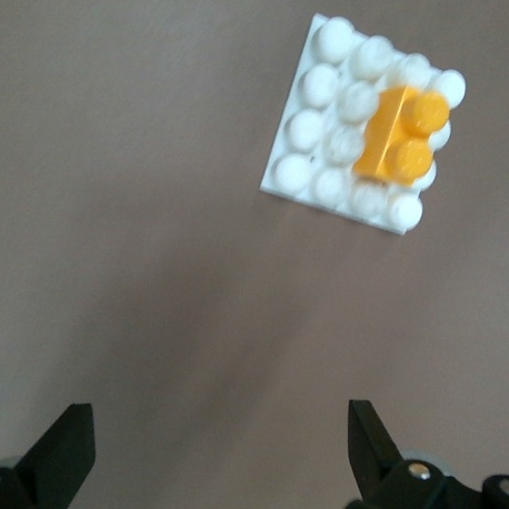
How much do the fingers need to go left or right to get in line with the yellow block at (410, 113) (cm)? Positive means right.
11.6
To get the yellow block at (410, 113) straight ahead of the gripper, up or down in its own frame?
up
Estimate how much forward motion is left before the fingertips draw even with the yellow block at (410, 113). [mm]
131
